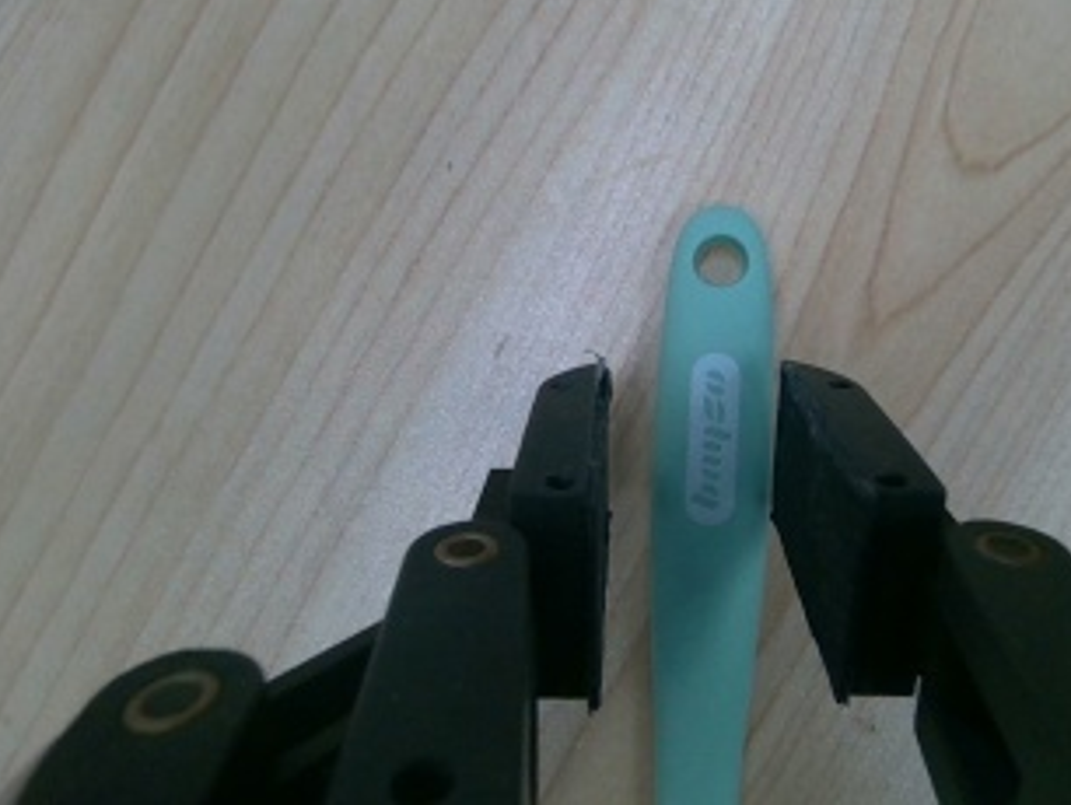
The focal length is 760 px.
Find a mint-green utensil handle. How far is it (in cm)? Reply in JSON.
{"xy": [712, 456], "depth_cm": 9.4}
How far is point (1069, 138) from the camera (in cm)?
11.5
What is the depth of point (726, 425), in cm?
9.4
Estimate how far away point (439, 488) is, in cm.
12.0
